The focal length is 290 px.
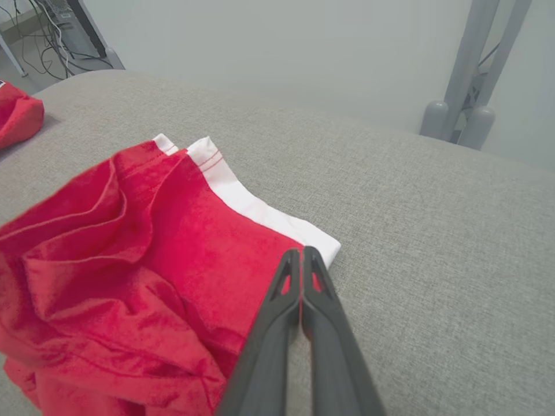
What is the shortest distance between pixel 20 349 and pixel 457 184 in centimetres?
29.8

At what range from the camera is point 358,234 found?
0.21 metres

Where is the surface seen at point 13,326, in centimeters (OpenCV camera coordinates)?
(-12.0, 5.4, 13.4)

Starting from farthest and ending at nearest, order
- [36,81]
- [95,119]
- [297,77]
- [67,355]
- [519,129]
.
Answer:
[36,81], [297,77], [519,129], [95,119], [67,355]

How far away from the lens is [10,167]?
12.33 inches

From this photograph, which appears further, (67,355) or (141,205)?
(141,205)

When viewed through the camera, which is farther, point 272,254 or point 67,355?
point 272,254

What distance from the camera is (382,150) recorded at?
27.3 cm

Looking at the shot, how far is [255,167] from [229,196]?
0.217 feet

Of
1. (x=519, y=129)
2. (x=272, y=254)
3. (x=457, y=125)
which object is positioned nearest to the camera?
(x=272, y=254)

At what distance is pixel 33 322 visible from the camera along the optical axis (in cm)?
13.9

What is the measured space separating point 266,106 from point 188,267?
238 millimetres

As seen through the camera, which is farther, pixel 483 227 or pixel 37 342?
pixel 483 227

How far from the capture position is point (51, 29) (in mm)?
1279

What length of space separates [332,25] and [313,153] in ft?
1.23

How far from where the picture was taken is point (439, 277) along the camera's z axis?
0.18 m

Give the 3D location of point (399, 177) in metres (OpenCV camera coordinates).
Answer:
(0.107, -0.026, 0.244)

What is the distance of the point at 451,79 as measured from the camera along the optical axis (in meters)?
0.48

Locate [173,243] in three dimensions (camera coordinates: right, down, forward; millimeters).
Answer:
(-67, 23, 189)

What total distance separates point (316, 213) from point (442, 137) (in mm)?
484

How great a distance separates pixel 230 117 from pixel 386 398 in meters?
0.30

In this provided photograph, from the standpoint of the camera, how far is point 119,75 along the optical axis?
45.8 centimetres

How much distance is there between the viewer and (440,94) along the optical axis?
506 millimetres
